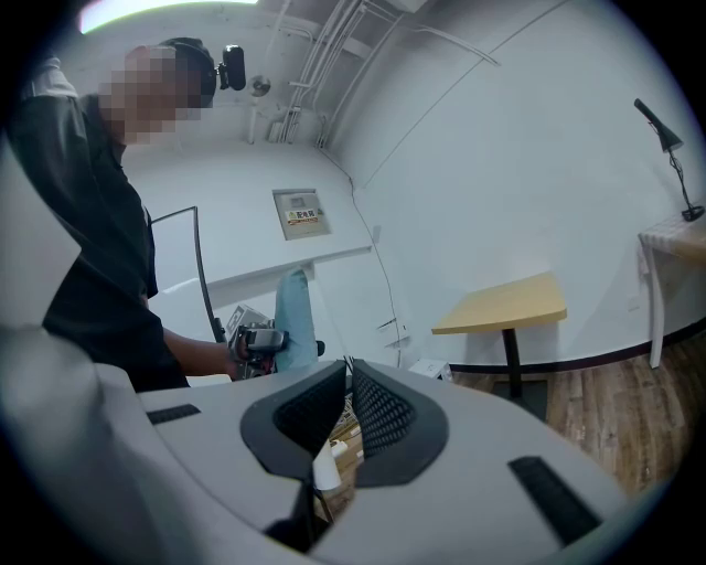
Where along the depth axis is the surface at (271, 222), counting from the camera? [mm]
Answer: 1315 mm
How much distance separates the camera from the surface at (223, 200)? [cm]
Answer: 115.3 cm
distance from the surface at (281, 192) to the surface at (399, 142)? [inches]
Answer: 47.5 in
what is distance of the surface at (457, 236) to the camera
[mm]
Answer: 1119 mm
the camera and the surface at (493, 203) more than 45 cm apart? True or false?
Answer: true
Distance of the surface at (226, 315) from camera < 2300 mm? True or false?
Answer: true
